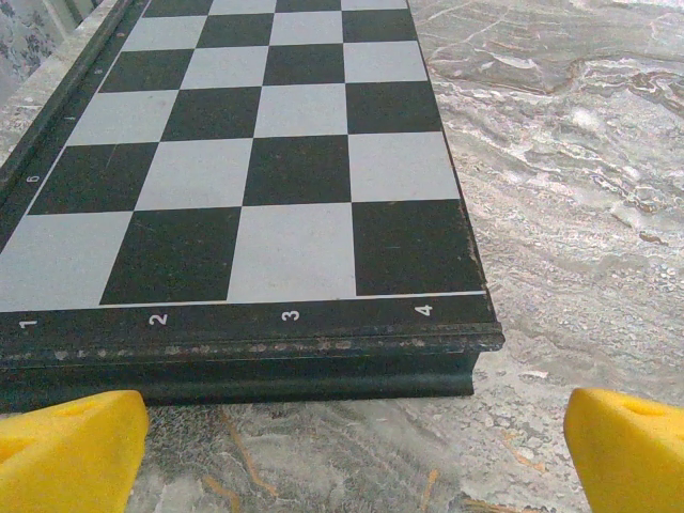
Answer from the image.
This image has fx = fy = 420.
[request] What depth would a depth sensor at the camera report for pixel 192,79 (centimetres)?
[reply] 20.7
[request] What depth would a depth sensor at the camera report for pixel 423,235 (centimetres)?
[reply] 14.4
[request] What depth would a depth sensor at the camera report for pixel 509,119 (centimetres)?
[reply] 24.7
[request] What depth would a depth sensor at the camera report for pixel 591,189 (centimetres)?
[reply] 21.0
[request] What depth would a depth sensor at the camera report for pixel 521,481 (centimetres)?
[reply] 13.4
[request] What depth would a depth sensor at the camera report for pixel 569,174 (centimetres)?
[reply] 21.7
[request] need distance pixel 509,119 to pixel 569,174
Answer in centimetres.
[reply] 5.2
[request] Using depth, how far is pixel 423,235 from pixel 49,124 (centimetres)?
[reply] 17.2
